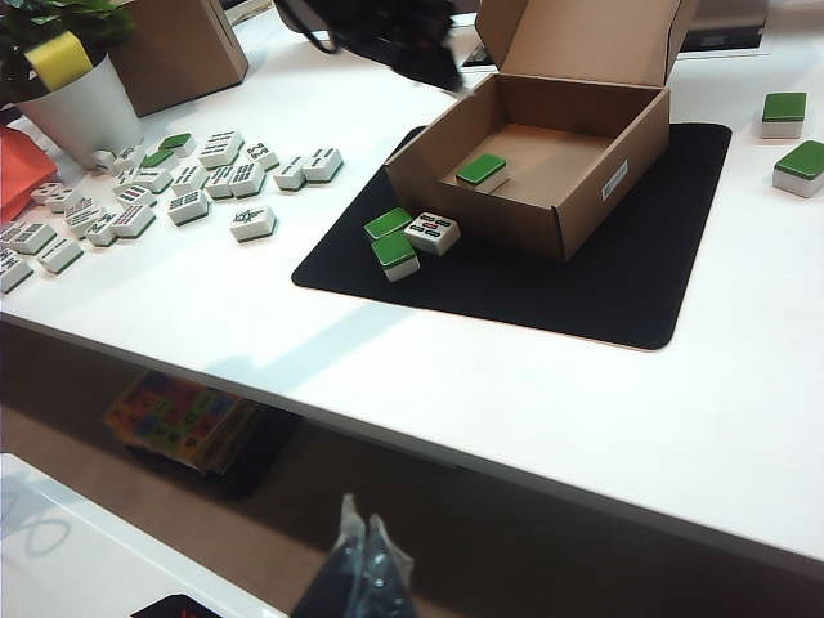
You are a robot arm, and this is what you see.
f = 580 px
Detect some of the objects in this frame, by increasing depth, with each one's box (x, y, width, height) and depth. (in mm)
1. black mat: [292, 124, 439, 226]; 462 mm
2. brown cardboard box: [386, 0, 311, 261]; 602 mm
3. yellow sponge: [24, 32, 69, 59]; 827 mm
4. green potted plant: [0, 0, 142, 167]; 892 mm
5. white plant pot: [17, 57, 126, 112]; 896 mm
6. red plastic object: [0, 127, 57, 96]; 934 mm
7. brown cardboard box: [111, 0, 137, 116]; 996 mm

